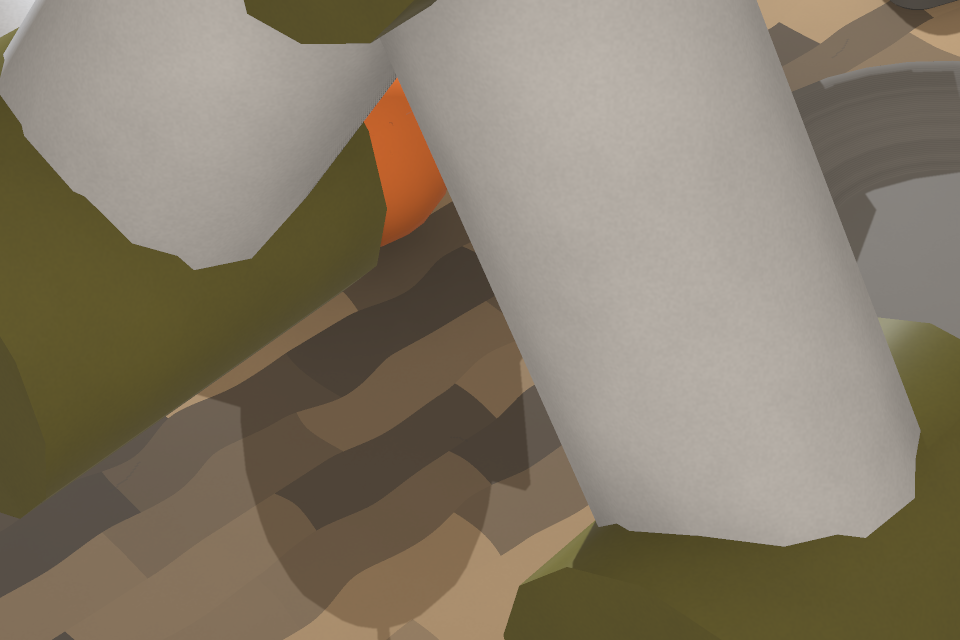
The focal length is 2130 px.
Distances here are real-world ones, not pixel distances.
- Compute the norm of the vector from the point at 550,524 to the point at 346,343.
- 8.8 centimeters
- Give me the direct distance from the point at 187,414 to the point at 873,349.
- 25.2 centimeters
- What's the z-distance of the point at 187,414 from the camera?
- 57.7 centimeters
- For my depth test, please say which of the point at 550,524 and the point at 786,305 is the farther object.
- the point at 550,524
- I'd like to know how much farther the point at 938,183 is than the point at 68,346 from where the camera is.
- 25.9 centimeters
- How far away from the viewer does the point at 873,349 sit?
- 37.3 centimeters
